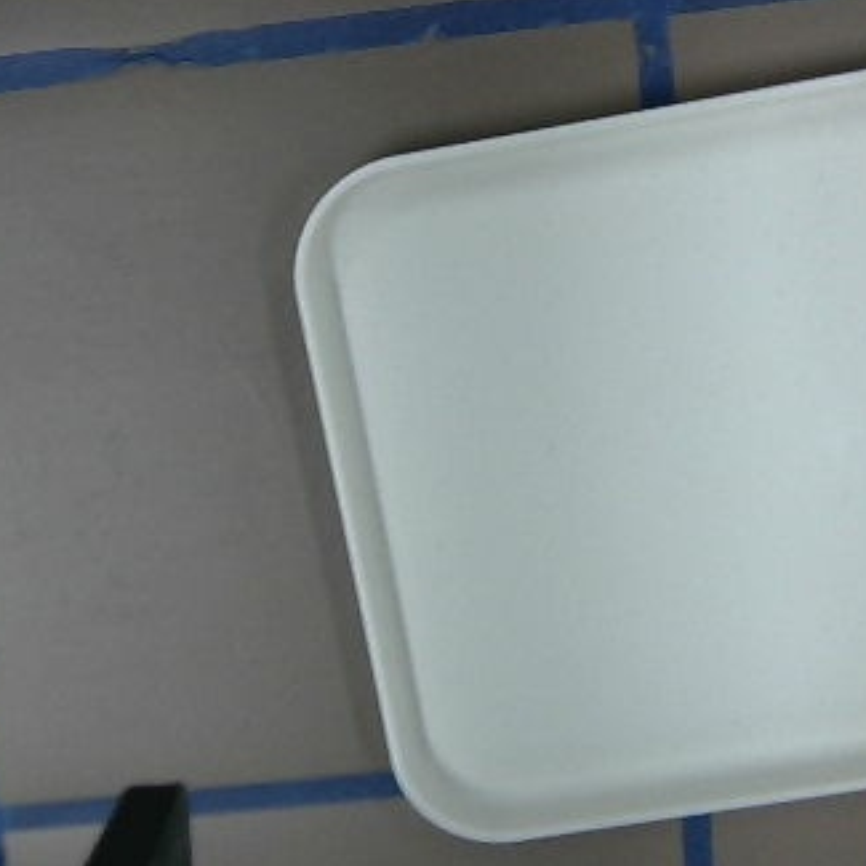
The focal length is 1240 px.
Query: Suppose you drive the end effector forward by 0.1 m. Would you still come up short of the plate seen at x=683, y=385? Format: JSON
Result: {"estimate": true}
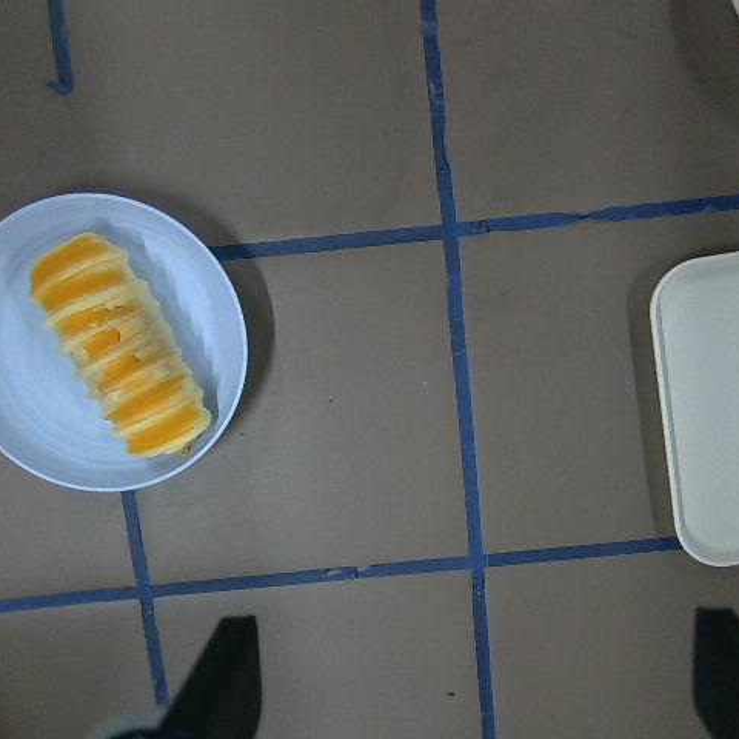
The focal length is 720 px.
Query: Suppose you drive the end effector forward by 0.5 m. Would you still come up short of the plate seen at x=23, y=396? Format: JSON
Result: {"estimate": false}
